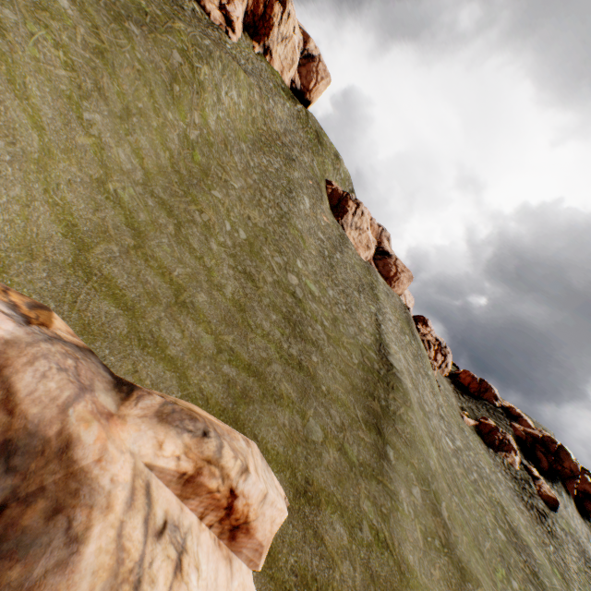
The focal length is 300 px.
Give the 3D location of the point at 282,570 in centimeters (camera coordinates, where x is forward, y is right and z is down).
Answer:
(956, -43, 889)

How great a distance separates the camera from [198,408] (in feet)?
34.2

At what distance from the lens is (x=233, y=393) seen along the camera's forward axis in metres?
13.1

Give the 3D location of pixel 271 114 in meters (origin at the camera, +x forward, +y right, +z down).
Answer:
(46.06, -3.81, -28.14)

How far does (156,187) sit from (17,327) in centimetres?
1331

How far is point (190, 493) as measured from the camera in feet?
24.5

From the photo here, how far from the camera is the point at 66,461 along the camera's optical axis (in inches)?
208

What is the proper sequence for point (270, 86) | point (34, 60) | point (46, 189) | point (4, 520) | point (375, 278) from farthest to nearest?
point (270, 86), point (375, 278), point (34, 60), point (46, 189), point (4, 520)

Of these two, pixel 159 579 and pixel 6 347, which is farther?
pixel 159 579

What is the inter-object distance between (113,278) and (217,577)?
10.1m

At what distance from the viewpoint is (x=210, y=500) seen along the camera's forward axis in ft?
25.3

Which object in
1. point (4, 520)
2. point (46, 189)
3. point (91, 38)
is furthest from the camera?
point (91, 38)

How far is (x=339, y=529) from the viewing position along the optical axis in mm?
12023

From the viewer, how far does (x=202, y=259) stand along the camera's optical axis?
56.8 feet

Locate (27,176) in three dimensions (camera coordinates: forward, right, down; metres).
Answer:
(9.38, -8.51, -3.76)

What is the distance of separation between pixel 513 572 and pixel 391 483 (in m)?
16.0

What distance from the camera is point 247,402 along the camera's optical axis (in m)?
13.4

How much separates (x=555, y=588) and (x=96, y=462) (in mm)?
39271

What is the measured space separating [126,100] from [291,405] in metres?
18.7

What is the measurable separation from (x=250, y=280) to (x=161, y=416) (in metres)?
13.3

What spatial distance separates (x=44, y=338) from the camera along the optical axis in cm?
588

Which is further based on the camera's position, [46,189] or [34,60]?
[34,60]

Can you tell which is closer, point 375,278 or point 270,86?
point 375,278
